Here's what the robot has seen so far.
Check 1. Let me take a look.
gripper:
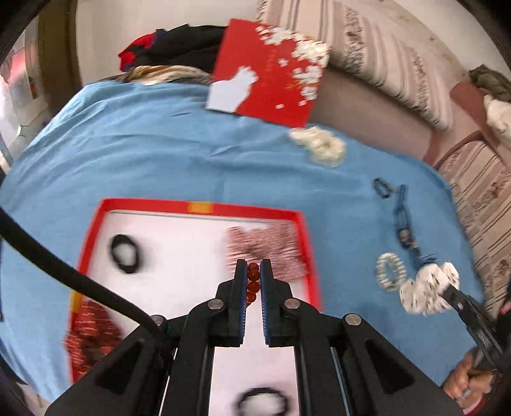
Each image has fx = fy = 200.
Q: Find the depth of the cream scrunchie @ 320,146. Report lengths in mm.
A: 354
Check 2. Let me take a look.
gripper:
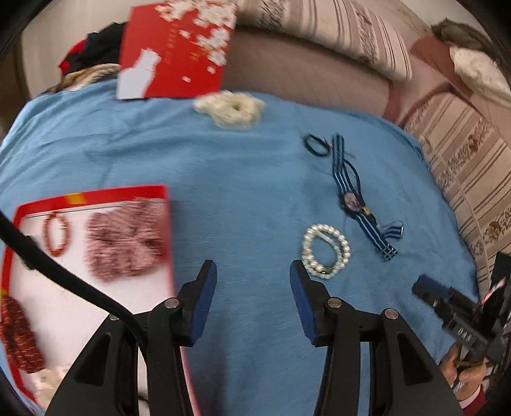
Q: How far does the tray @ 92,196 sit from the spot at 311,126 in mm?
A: 410
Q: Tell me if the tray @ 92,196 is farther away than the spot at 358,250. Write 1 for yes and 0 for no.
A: 0
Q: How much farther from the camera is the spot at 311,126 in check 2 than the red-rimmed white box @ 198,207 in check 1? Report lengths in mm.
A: 151
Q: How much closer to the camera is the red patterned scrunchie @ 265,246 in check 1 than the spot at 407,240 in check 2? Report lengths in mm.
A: 60
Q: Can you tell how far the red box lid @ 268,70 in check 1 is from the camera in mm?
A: 343
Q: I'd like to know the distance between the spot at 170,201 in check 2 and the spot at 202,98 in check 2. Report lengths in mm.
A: 213
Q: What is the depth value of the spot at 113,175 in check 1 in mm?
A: 249
